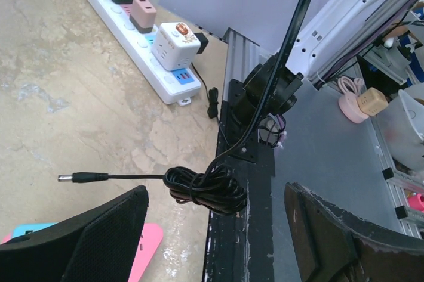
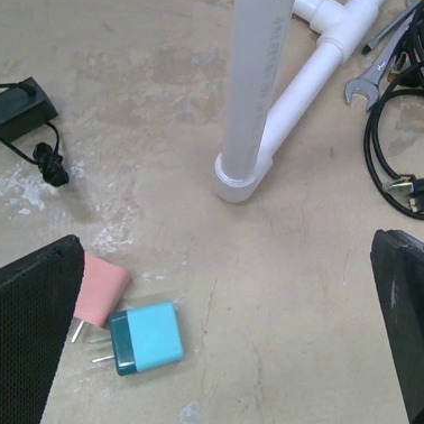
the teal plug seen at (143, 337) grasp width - 1.7 inches
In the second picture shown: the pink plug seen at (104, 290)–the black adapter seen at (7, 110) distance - 6.2 inches
